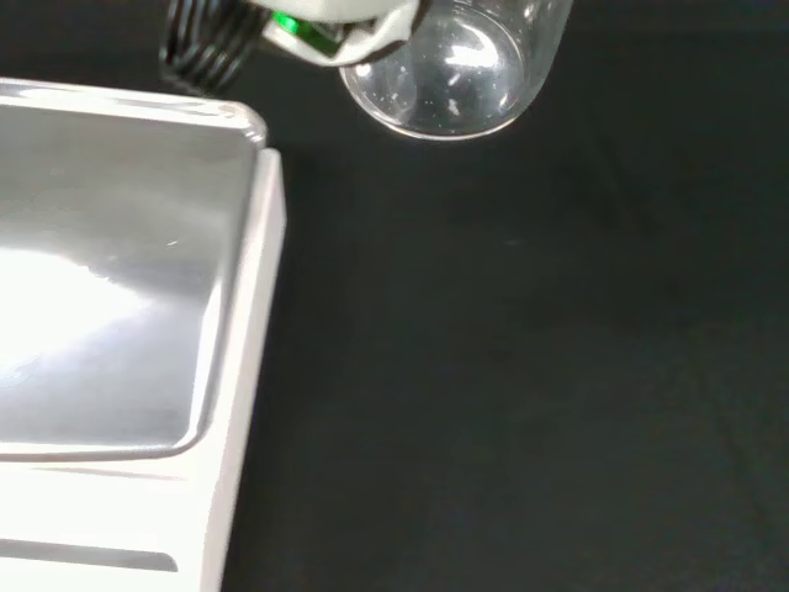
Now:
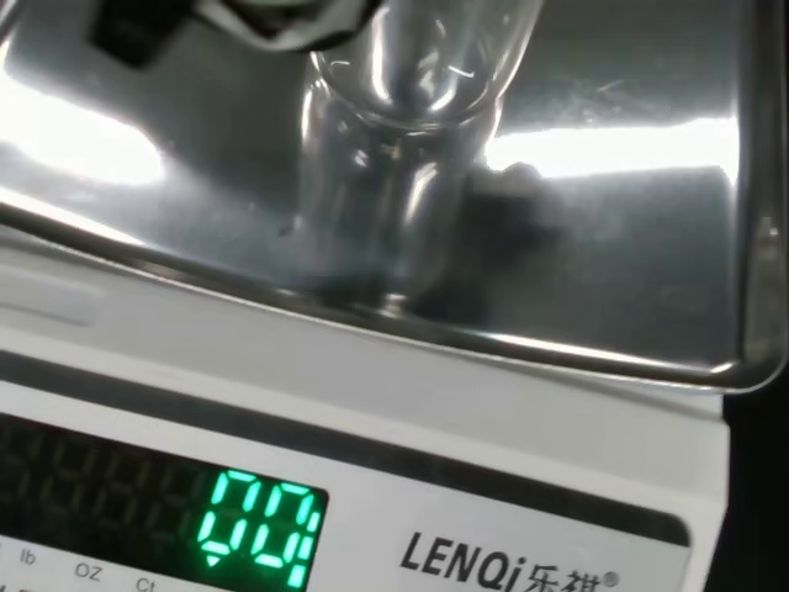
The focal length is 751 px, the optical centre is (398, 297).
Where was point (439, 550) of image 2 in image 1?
out of view
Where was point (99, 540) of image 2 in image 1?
out of view
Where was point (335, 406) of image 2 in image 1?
out of view
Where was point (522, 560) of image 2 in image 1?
out of view
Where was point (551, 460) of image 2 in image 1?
[75, 528]
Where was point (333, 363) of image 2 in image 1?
out of view
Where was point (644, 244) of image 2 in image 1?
[138, 371]
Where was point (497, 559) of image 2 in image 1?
out of view
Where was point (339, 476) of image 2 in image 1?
out of view
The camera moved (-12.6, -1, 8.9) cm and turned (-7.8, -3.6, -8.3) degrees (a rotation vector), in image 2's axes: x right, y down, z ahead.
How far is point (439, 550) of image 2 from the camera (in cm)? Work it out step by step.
In image 1: out of view, so can't triangulate
Estimated depth ≈ 16.1 cm
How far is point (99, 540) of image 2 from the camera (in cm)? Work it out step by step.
In image 1: out of view, so can't triangulate
Estimated depth ≈ 16.2 cm
